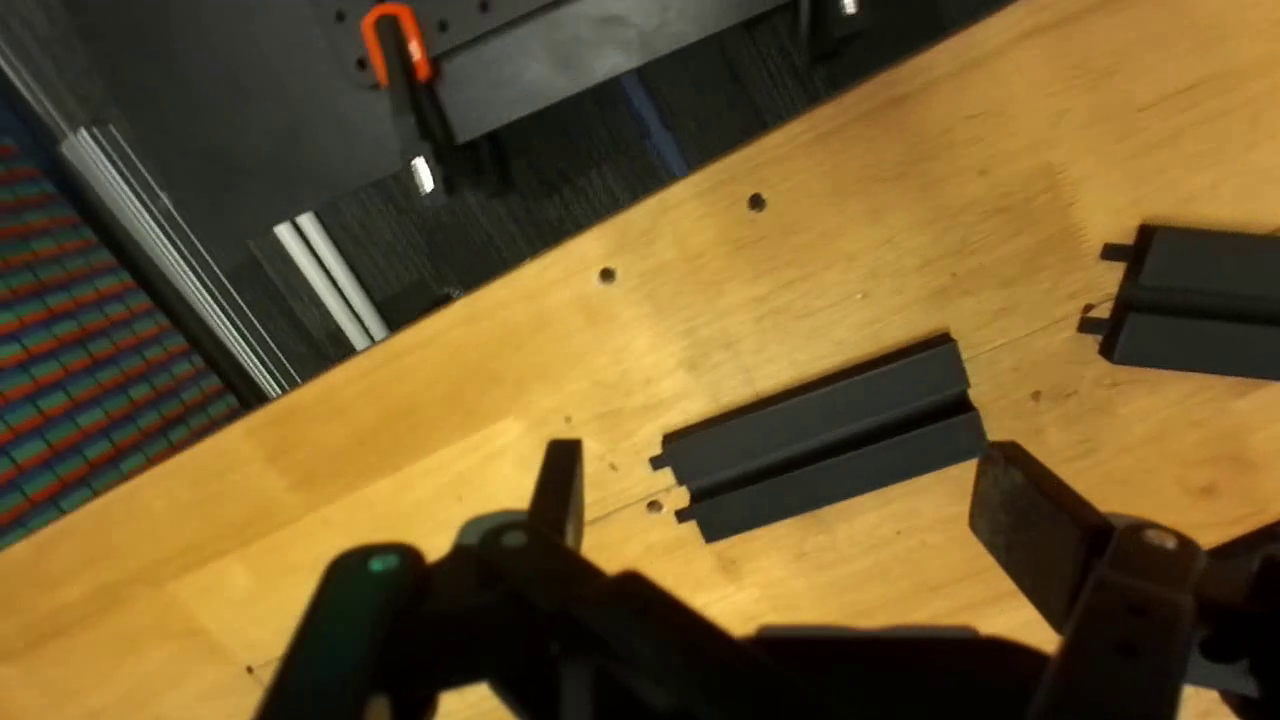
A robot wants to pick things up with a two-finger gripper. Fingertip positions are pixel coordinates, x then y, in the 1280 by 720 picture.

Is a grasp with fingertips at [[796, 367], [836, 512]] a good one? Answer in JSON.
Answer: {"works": true}

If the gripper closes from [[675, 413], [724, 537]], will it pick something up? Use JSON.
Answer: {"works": false, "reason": "off_balance"}

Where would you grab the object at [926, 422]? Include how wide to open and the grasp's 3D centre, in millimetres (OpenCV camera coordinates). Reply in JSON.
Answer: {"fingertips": [[788, 372], [844, 509]], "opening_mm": 87, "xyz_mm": [92, 42, 388]}

